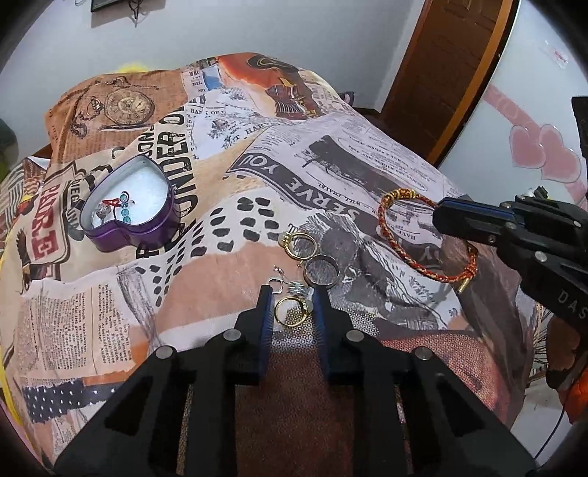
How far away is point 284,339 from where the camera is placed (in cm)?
10.3

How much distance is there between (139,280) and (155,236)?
0.040 m

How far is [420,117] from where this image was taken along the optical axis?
148.4cm

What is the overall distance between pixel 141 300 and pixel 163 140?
212mm

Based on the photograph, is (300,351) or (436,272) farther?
(436,272)

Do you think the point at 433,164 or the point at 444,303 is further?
the point at 433,164

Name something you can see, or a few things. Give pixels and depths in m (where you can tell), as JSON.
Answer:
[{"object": "gold ring", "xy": [290, 311]}, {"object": "wooden door", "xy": [448, 66]}, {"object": "newspaper-print sheet", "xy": [330, 165], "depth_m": 0.226}, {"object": "silver ring", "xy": [321, 270]}, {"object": "purple heart-shaped tin", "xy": [128, 205], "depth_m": 0.163}]

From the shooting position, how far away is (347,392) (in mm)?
82

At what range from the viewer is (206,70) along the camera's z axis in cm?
51.7

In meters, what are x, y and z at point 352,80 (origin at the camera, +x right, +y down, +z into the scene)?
(0.485, -1.314, 1.526)

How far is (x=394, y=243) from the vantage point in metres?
0.151

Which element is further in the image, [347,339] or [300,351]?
[300,351]

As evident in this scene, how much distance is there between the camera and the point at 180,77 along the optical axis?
0.486 meters

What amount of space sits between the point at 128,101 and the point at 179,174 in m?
0.370

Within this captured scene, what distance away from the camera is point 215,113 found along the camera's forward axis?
1.045 feet

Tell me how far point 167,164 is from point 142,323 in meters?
0.180

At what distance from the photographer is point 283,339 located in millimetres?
103

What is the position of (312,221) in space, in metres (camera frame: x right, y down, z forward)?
(0.013, -0.011, 0.162)
